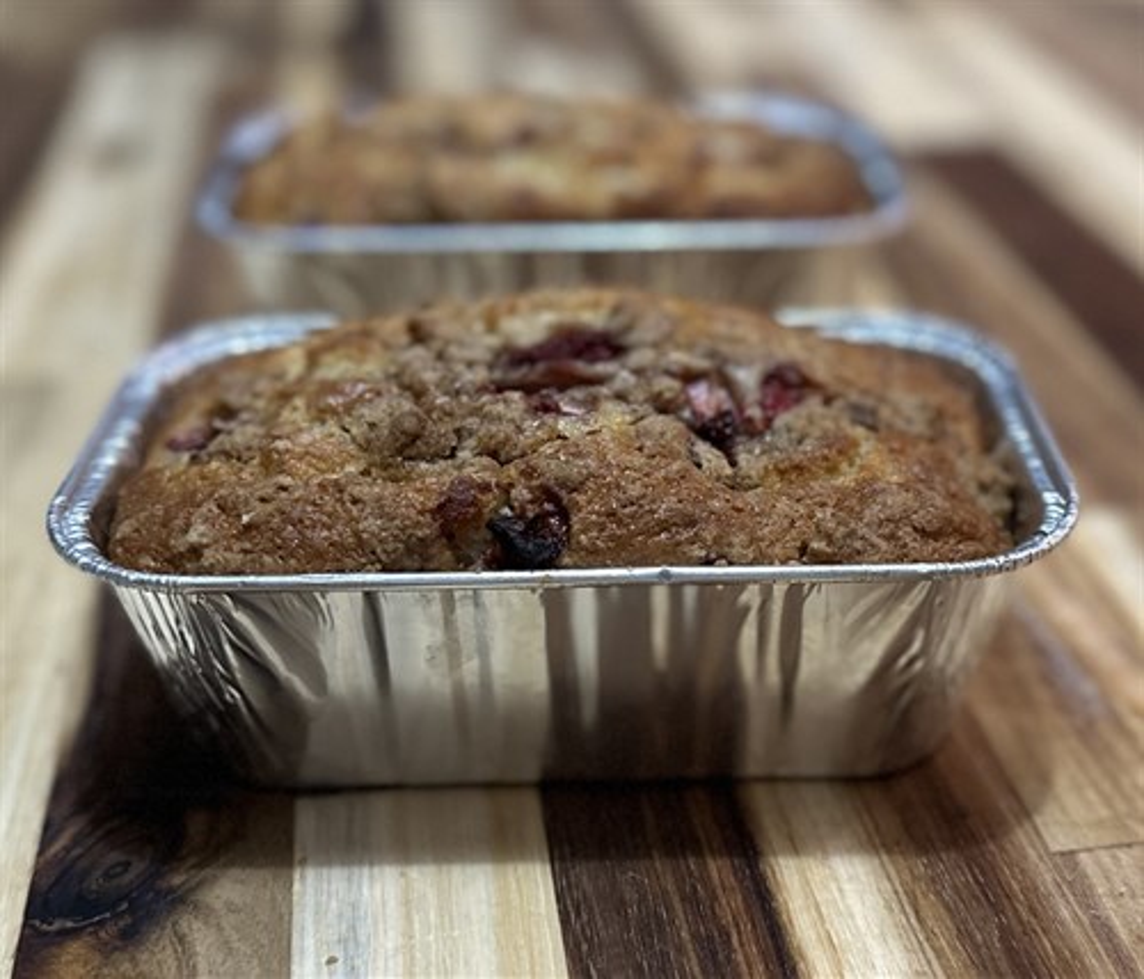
In this photo, of the spot at (559, 229) and the spot at (213, 829), the more distant one is the spot at (559, 229).
The aluminum foil pan seen at (570, 632) appears at a camera distance of 16 inches.
From the lens, the loaf cake seen at (561, 449) is about 17 inches away.
The aluminum foil pan seen at (570, 632) and the spot at (213, 829) are 4 inches apart.
